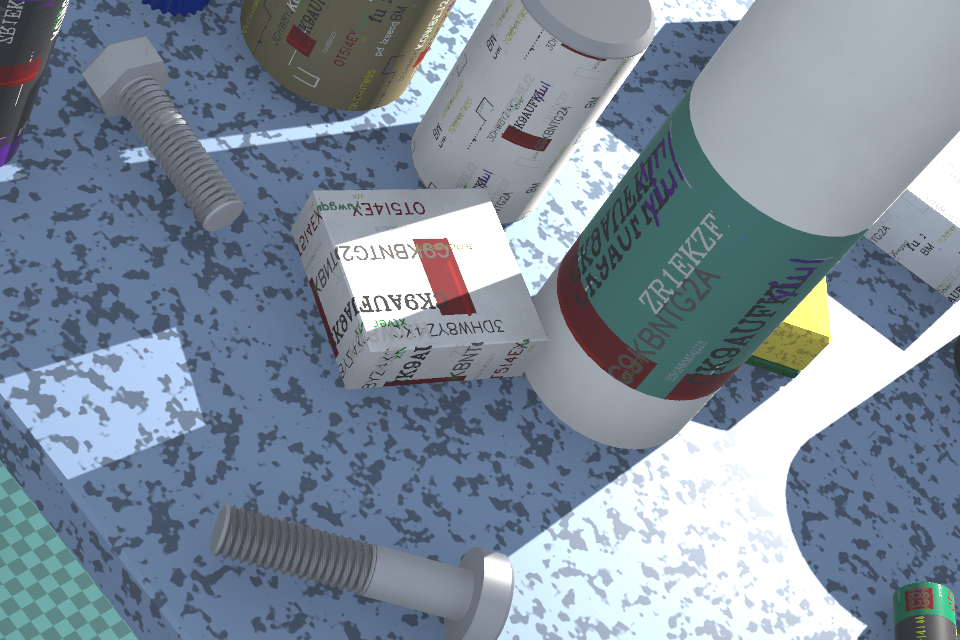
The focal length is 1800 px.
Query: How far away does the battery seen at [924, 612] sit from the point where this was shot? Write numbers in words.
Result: seventy-six centimetres
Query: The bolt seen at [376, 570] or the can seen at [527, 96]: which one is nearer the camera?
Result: the bolt
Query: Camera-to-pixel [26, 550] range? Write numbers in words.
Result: one hundred forty-four centimetres
